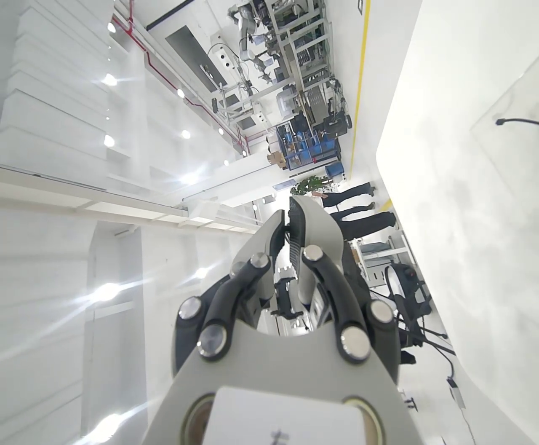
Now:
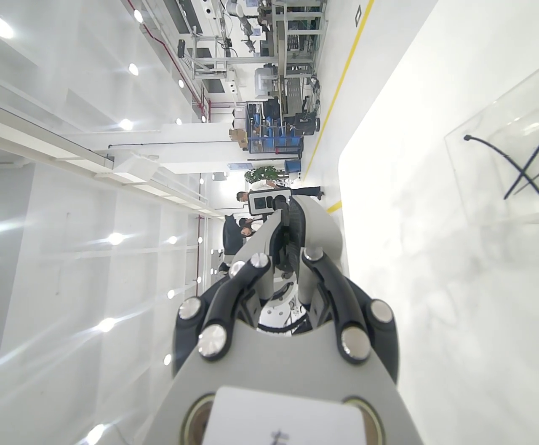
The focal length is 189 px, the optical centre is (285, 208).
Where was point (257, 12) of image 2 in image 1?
[265, 48]
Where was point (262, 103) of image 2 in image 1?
[289, 121]
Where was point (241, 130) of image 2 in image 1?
[277, 152]
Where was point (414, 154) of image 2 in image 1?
[447, 141]
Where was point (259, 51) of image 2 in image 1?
[275, 78]
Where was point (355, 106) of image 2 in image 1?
[383, 90]
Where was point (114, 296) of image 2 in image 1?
hidden
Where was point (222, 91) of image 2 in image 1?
[253, 124]
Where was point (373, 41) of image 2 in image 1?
[384, 19]
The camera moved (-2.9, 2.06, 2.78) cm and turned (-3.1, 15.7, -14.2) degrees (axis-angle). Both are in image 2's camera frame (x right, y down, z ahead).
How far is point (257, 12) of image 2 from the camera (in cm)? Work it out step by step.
Same point in image 1: (265, 48)
Lens distortion: small
Corrected for the turn = (265, 48) rotated by (3.1, -15.7, 14.2) degrees = (254, 16)
Parallax in y = 16 − 12 = 4 px, too small to triangulate
Estimated depth ≈ 313.5 cm
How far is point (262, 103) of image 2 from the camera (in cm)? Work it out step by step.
Same point in image 1: (289, 121)
Lens distortion: small
Corrected for the turn = (289, 121) rotated by (3.1, -15.7, 14.2) degrees = (260, 104)
Parallax in x = 260 − 262 = -2 px, too small to triangulate
Estimated depth ≈ 444.5 cm
